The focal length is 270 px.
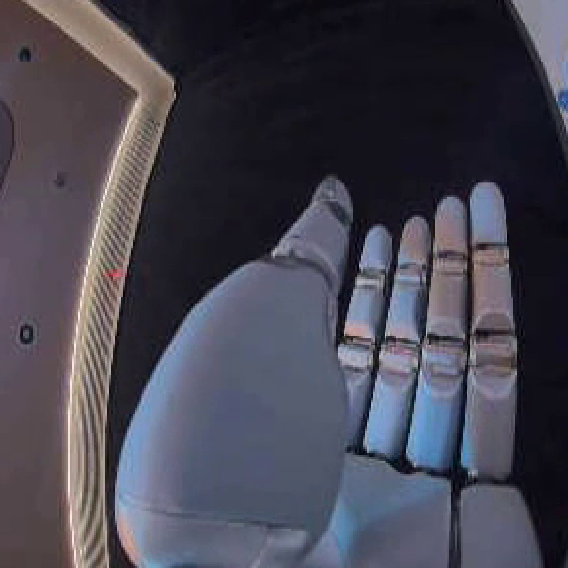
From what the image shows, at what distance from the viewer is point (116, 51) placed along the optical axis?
1216 mm

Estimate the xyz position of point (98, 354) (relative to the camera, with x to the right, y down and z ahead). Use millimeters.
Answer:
(-969, 279, 1169)

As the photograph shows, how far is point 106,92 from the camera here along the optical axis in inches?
47.72

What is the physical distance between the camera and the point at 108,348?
3.939 feet

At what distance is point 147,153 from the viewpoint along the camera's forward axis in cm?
140.6

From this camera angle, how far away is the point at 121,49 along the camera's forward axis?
4.077 feet

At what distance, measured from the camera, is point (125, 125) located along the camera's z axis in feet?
4.34

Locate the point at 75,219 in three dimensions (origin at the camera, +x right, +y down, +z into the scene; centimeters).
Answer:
(-110.6, -28.0, 114.5)

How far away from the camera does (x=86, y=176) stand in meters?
1.18

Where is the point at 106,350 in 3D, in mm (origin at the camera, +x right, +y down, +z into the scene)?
(-934, 265, 1194)

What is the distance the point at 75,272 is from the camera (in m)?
1.15

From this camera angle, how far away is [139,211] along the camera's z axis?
1.37 m
